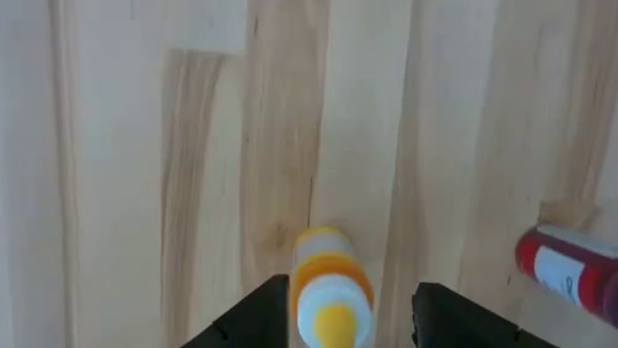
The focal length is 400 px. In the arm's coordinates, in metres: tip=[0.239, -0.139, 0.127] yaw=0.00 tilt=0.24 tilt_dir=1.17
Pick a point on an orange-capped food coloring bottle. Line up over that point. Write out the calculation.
Orange-capped food coloring bottle: pixel (332, 294)
Spot straight below the gripper: (332, 255)
Error right in the image ≈ -0.003 m
Error up in the image ≈ -0.009 m
Image right, in the arm's axes = (cos(yaw), sin(yaw)) = (cos(0.00), sin(0.00)) = (1.000, 0.000)
Image up, in the arm's axes = (-sin(yaw), cos(yaw)) = (0.000, 1.000)
Move = error right × image right + error up × image up = -0.003 × (1.000, 0.000) + (-0.009) × (0.000, 1.000) = (-0.003, -0.009) m
Goal = tip + move = (0.239, -0.139) + (-0.003, -0.009) = (0.236, -0.148) m
Distance to move = √((-0.003)² + (-0.009)²) = 0.009 m
Lined up before moving (within 0.02 m)? 0.009 < 0.02, so yes
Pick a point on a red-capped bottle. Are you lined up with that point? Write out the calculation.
Red-capped bottle: pixel (613, 280)
Spot straight below the gripper: (332, 255)
Error right in the image ≈ 0.120 m
Error up in the image ≈ -0.011 m
Image right, in the arm's axes = (cos(yaw), sin(yaw)) = (cos(0.00), sin(0.00)) = (1.000, 0.000)
Image up, in the arm's axes = (-sin(yaw), cos(yaw)) = (0.000, 1.000)
Move = error right × image right + error up × image up = 0.120 × (1.000, 0.000) + (-0.011) × (0.000, 1.000) = (0.120, -0.011) m
Goal = tip + move = (0.239, -0.139) + (0.120, -0.011) = (0.359, -0.150) m
Distance to move = √(0.120² + (-0.011)²) = 0.121 m
Lined up (within 0.02 m)? 0.121 ≥ 0.02, so no
